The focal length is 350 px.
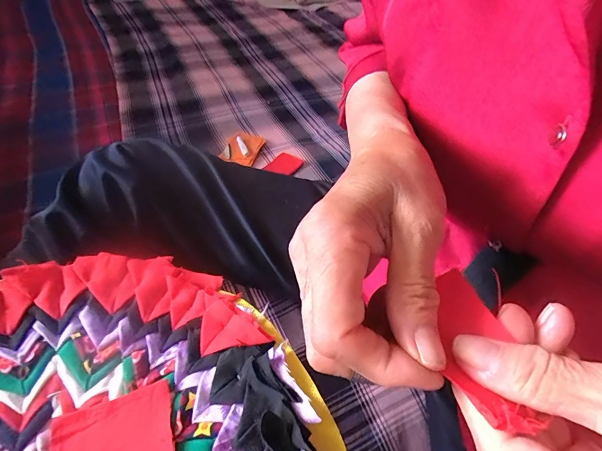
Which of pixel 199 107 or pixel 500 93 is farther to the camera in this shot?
pixel 199 107

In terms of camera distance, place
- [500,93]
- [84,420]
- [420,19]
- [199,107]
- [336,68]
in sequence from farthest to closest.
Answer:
[336,68], [199,107], [420,19], [500,93], [84,420]

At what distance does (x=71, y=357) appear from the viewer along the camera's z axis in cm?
19.5

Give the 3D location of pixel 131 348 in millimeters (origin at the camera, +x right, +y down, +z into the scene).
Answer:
(-93, 68, 194)

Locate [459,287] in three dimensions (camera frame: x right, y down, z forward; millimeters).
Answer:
(80, 31, 178)

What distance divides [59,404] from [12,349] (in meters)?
0.046

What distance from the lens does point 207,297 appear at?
0.686 ft

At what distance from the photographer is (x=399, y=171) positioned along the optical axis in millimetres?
165

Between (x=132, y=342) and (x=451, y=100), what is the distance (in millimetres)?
235

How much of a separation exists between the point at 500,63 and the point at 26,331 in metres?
0.305

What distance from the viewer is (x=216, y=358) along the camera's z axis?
185 millimetres

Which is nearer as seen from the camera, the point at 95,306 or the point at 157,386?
the point at 157,386

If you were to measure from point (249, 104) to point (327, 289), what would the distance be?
725 mm

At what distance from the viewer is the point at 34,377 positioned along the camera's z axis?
188 mm

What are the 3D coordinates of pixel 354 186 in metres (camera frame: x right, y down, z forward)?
(0.024, -0.018, 0.159)

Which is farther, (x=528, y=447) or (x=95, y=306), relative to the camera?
(x=95, y=306)

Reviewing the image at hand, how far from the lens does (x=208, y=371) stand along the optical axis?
0.602 ft

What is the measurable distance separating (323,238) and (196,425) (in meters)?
0.109

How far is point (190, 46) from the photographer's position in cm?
101.1

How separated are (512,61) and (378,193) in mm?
113

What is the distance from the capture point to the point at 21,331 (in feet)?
0.660

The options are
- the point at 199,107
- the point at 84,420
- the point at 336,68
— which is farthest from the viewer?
the point at 336,68

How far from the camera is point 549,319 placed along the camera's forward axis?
0.516 ft
